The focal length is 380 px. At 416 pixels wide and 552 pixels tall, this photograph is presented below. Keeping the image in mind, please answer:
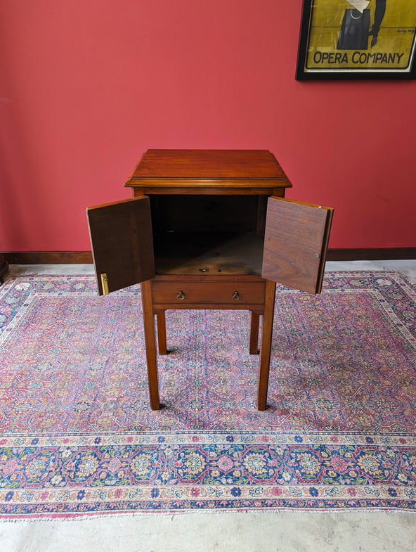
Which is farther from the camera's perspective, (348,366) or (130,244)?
(348,366)

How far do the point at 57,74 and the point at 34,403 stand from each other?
2187 millimetres

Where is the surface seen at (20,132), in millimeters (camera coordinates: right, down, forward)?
(-1393, -1066, 2836)

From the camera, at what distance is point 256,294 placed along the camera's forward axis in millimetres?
1632

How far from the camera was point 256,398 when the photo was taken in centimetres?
194

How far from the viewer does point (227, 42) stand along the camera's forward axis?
260cm

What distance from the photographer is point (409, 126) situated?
9.50 feet

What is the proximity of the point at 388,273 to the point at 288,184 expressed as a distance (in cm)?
203

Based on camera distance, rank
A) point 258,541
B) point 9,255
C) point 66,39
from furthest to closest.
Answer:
point 9,255, point 66,39, point 258,541

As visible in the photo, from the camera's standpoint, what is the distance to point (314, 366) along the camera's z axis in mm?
2159

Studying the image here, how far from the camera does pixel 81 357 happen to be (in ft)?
7.25

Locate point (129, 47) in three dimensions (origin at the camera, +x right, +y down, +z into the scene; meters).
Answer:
(-0.53, -1.55, 2.60)

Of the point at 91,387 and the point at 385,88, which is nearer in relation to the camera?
the point at 91,387

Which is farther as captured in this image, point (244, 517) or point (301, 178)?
point (301, 178)

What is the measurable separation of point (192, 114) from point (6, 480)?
8.07 feet

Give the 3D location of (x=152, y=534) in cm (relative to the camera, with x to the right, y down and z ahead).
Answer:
(-20, 93, 137)

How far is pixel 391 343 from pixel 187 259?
1.44 metres

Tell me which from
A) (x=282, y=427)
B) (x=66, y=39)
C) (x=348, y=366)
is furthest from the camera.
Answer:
(x=66, y=39)

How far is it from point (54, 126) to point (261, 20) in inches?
64.1

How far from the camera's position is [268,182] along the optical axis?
147cm

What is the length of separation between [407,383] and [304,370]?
1.73ft

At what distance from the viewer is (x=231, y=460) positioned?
1625 millimetres

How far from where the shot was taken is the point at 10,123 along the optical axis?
2.81m
